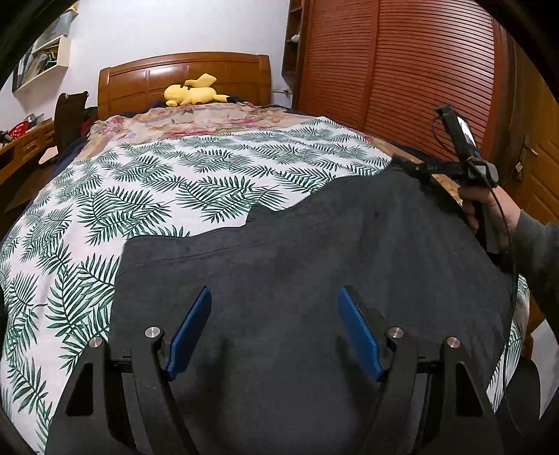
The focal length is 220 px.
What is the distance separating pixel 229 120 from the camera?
1.032 m

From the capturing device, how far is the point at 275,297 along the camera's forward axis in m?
0.181

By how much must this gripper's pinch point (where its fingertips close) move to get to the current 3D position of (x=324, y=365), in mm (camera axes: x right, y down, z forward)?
(35, 56, 0)

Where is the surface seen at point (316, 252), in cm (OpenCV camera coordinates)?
(4.4, 1.6, 22.2)

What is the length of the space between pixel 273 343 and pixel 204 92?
5.175 ft

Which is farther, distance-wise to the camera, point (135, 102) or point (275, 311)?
point (135, 102)

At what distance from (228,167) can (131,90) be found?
1.410m

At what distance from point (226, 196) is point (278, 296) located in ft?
0.813

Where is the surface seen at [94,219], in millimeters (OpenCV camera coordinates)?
(-310, -30, 276)

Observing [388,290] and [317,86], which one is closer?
[388,290]

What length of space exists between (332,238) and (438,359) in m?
0.186

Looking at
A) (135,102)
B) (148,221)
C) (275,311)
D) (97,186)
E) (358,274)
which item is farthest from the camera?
(135,102)

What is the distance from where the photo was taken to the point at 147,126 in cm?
90.2

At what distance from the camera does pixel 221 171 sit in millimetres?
464

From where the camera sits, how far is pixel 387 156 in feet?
2.068

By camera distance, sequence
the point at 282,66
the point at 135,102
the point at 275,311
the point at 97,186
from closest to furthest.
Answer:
the point at 275,311 < the point at 97,186 < the point at 135,102 < the point at 282,66

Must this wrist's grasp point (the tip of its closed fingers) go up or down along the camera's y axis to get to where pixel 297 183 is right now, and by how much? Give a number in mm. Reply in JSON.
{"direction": "up", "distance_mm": 146}

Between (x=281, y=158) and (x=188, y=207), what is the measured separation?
0.315 m

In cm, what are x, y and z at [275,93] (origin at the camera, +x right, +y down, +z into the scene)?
(1.1, -131.3, 168.0)

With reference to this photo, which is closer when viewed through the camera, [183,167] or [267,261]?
[267,261]

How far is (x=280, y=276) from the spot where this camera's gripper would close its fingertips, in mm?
69

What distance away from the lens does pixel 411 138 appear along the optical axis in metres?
0.760

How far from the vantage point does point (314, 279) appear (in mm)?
195

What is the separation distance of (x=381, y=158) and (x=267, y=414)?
734 millimetres

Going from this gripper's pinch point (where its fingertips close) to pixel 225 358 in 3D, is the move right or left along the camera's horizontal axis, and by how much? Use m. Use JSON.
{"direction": "left", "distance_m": 0.035}

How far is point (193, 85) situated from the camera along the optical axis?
46.66 inches

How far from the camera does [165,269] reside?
0.650 feet
